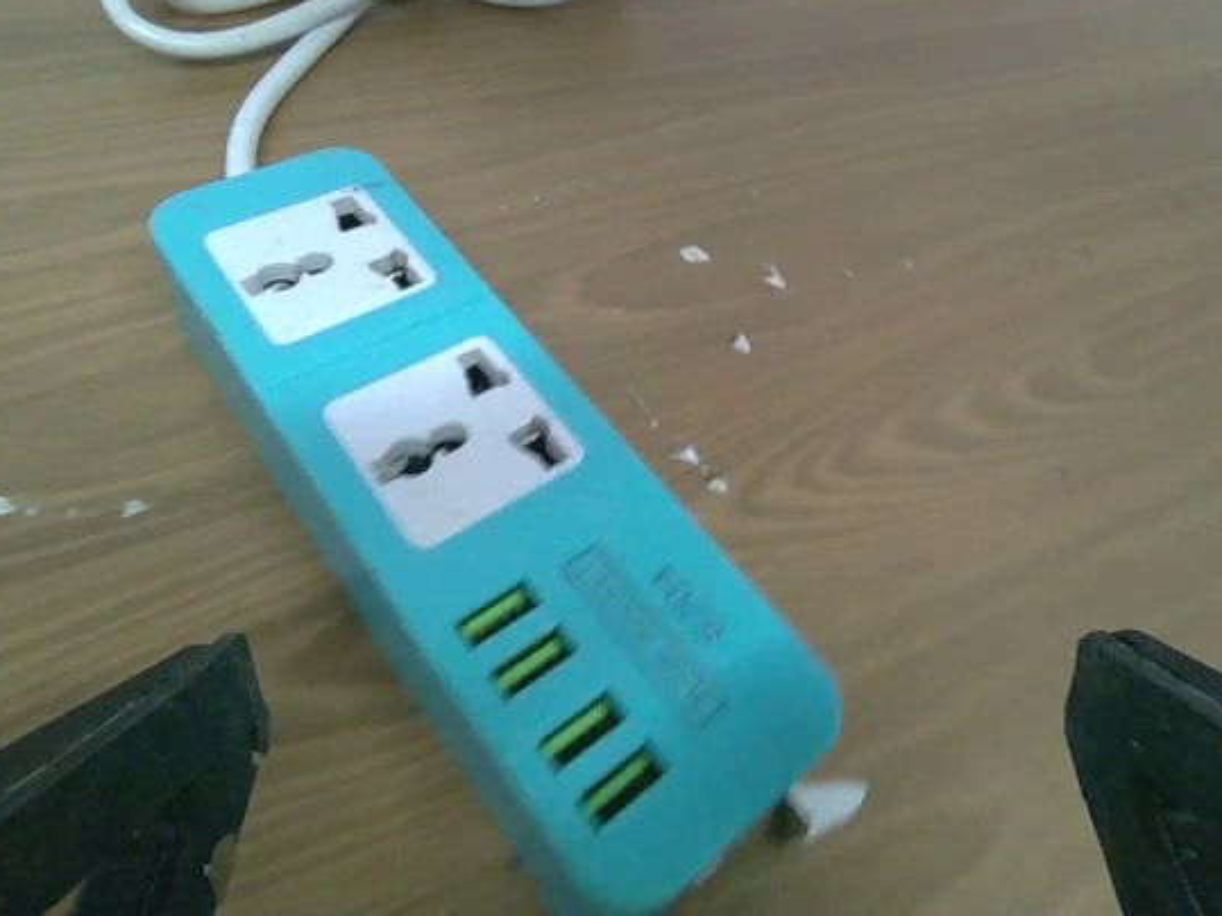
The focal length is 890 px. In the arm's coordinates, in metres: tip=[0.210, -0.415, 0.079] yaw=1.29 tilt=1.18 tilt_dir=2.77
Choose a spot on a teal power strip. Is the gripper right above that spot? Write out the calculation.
Teal power strip: at (629, 706)
Going straight down, the gripper lands at: (612, 800)
Gap right in the picture ≈ 0.002 m
Gap up in the picture ≈ 0.013 m
Picture right, in the arm's axes = (cos(yaw), sin(yaw)) = (cos(1.29), sin(1.29)) = (0.277, 0.961)
Picture up, in the arm's axes = (-sin(yaw), cos(yaw)) = (-0.961, 0.277)
Move = gap right × picture right + gap up × picture up = 0.002 × (0.277, 0.961) + 0.013 × (-0.961, 0.277) = (-0.012, 0.006) m
Target = tip + move = (0.210, -0.415) + (-0.012, 0.006) = (0.198, -0.409) m
Distance to move = √((-0.012)² + 0.006²) = 0.013 m
Lined up (within 0.02 m)? 0.013 < 0.02, so yes
